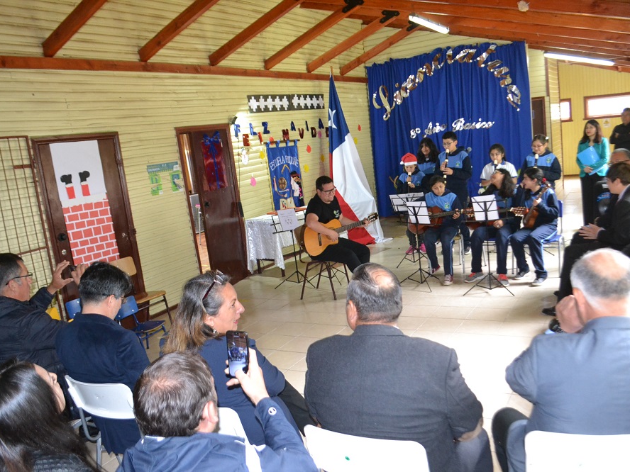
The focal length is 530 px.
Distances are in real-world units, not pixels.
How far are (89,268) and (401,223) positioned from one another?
8.68 m

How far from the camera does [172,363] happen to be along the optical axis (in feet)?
5.35

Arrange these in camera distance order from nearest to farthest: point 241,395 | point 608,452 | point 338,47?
point 608,452 < point 241,395 < point 338,47

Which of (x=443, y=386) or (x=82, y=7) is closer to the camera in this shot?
(x=443, y=386)

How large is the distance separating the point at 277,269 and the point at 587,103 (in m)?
12.4

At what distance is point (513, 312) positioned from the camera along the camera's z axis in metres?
5.21

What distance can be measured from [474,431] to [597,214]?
20.9 ft

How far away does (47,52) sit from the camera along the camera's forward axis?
543 cm

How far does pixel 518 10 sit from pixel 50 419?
658cm

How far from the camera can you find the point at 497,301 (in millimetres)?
5592

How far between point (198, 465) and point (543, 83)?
10.7 meters

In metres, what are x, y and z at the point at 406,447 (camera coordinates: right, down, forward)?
(0.29, 0.68, 1.71)

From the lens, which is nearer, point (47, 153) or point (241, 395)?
point (241, 395)

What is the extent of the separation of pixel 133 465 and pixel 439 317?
4.21 metres

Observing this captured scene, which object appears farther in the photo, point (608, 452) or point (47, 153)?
point (47, 153)

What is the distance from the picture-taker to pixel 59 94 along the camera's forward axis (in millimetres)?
5610

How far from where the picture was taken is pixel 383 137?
461 inches

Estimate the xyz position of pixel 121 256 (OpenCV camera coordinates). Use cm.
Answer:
(-226, 24, 624)

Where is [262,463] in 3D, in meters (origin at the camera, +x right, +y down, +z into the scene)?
(-0.16, 0.68, 1.60)

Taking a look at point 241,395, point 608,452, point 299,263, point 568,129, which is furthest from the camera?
point 568,129

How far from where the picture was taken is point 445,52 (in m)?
10.6

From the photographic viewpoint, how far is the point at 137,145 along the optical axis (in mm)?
6470

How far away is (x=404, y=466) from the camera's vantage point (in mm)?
1735
